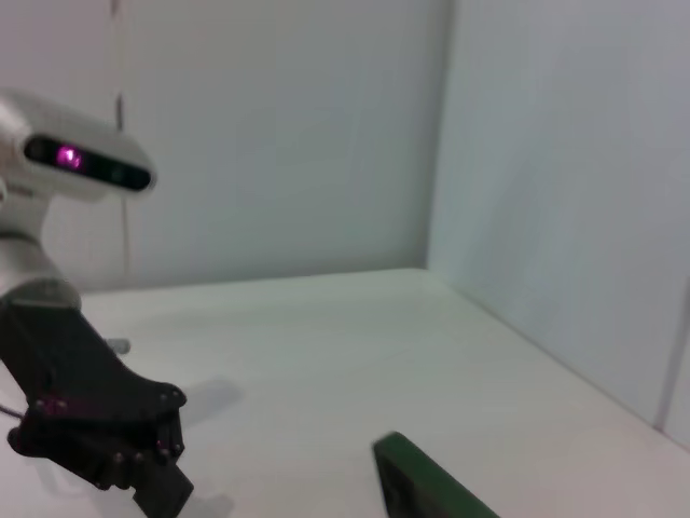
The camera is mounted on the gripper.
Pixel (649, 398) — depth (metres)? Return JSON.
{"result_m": 0.538}

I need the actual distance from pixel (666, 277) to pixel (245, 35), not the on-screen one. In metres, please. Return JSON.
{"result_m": 0.440}

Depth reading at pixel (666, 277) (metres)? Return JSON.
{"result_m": 0.510}

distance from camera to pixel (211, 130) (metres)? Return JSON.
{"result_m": 0.666}

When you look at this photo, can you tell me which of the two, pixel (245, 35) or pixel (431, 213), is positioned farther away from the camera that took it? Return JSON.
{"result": "pixel (431, 213)"}

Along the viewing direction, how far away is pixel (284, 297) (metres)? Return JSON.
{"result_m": 0.706}

